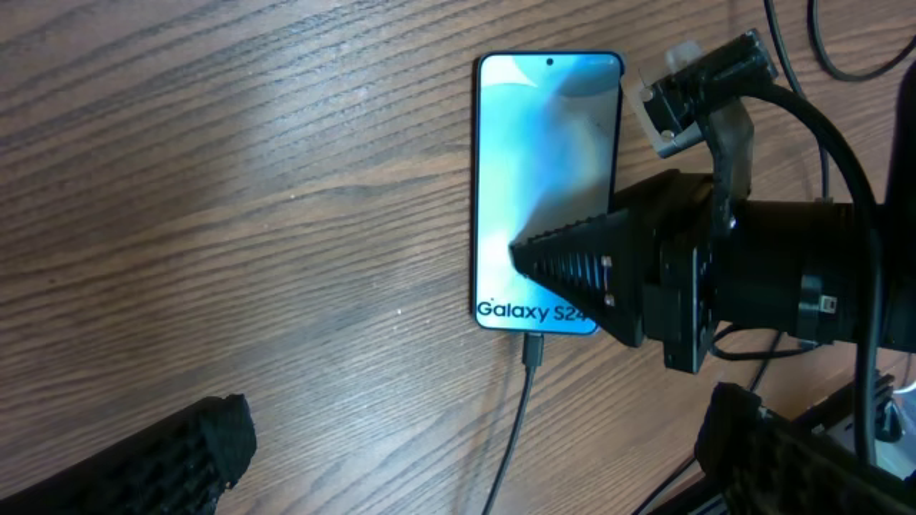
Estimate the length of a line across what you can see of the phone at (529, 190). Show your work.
True size: about 7.3 cm
Endpoints: (476, 189), (612, 193)
Apparent size = sqrt((612 - 476)^2 + (193 - 189)^2) = 136 px
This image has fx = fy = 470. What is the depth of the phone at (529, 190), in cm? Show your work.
Distance = focal length * true size / apparent size = 470 * 7.3 / 136 = 25.2 cm
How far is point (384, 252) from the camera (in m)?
0.26
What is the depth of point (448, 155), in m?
0.26
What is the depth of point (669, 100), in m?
0.18
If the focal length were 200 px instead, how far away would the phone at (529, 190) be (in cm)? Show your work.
Distance = focal length * true size / apparent size = 200 * 7.3 / 136 = 10.7 cm
